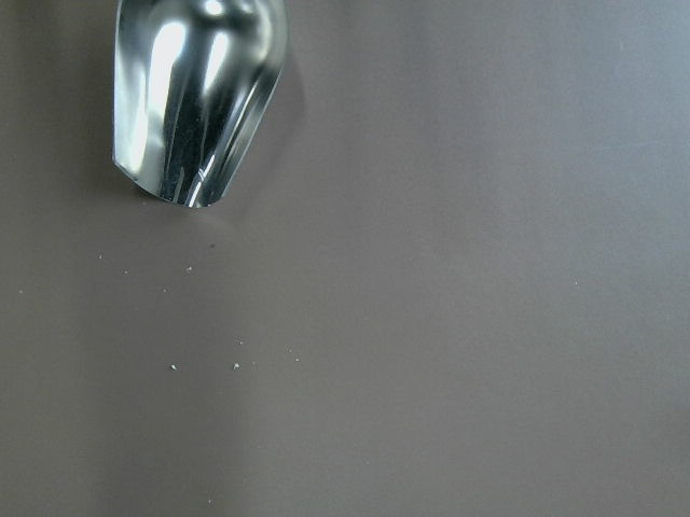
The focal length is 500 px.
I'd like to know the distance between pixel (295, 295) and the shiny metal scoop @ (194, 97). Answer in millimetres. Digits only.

133

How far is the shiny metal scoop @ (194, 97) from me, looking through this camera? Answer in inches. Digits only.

11.4

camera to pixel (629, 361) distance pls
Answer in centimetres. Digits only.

32.1

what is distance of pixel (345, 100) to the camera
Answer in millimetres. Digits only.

317

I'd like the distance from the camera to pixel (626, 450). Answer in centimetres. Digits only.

32.1

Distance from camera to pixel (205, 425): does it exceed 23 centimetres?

yes

